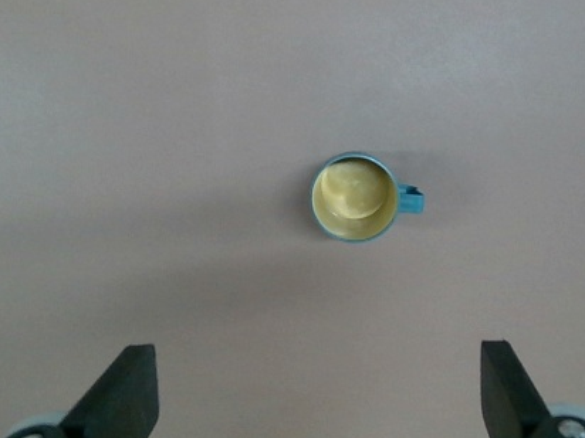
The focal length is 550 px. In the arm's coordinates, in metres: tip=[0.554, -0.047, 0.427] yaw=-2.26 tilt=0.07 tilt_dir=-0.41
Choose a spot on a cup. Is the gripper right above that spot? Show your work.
Cup: pixel (359, 199)
Where the gripper would land: (350, 188)
Error right in the image ≈ 0.010 m
Error up in the image ≈ -0.011 m
Image right, in the arm's axes = (cos(yaw), sin(yaw)) = (cos(-2.26), sin(-2.26)) = (-0.636, -0.772)
Image up, in the arm's axes = (-sin(yaw), cos(yaw)) = (0.772, -0.636)
Move = error right * image right + error up * image up = 0.010 * (-0.636, -0.772) + (-0.011) * (0.772, -0.636) = (-0.015, -0.001) m
Target = tip + move = (0.554, -0.047) + (-0.015, -0.001) = (0.539, -0.048) m
Length of the move = sqrt((-0.015)^2 + (-0.001)^2) = 0.015 m
Lined up (within 0.02 m)? 0.015 < 0.02, so yes
